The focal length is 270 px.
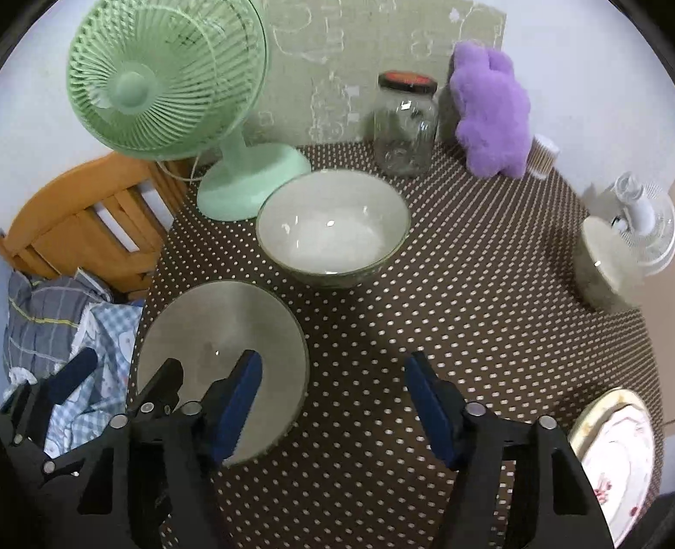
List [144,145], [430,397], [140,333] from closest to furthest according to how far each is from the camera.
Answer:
[430,397], [144,145], [140,333]

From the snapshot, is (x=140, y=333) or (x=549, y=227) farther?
(x=549, y=227)

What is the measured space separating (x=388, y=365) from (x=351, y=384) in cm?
3.4

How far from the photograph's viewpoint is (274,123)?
37.7cm

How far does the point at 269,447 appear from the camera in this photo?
0.117 m

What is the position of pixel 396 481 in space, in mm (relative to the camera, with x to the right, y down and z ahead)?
(46, 156, 153)

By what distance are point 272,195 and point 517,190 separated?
1.188ft

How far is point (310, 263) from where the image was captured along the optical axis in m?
0.236

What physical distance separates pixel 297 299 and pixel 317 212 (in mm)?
86

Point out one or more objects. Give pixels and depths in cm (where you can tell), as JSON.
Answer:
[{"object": "brown dotted tablecloth", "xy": [465, 294], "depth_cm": 24.1}, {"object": "purple plush toy", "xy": [490, 112], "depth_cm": 27.7}, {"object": "green desk fan", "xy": [171, 99], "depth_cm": 14.6}, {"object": "glass jar", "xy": [404, 125]}, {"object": "small cup", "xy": [542, 160], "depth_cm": 32.6}]

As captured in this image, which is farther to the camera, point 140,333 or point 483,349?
point 140,333

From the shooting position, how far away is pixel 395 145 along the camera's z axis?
300mm

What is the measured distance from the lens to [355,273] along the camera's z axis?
0.590 ft

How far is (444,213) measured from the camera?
0.303 metres

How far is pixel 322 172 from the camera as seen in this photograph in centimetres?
24.6

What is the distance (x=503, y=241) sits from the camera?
276 mm

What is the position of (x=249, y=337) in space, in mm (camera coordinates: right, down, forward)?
(-64, 46, 183)

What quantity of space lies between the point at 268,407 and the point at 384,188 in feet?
0.650
